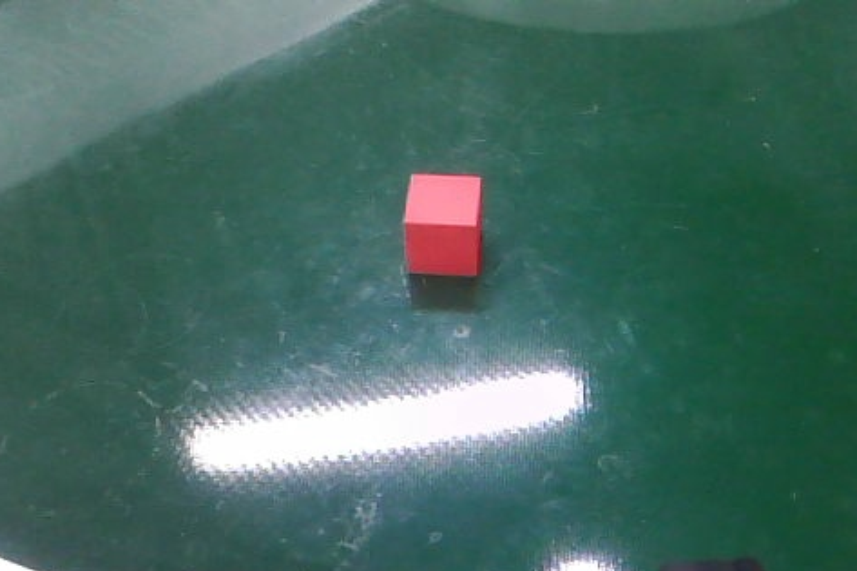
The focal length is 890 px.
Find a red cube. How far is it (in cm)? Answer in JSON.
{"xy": [442, 222], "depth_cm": 41.8}
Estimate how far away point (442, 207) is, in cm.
42.3
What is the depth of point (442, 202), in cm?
42.5
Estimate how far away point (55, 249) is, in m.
0.46
